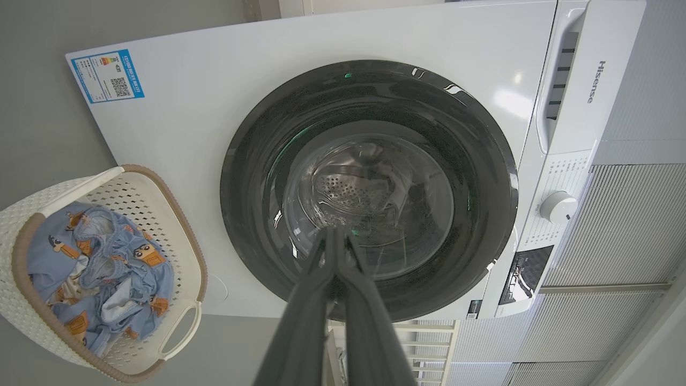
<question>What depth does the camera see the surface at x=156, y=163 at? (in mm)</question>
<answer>approx. 436 millimetres</answer>
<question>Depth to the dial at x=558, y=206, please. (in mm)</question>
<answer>approx. 410 millimetres</answer>
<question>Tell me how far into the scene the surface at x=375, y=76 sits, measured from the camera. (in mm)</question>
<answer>approx. 321 millimetres</answer>
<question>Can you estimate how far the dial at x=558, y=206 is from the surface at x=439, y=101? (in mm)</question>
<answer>approx. 273 millimetres</answer>
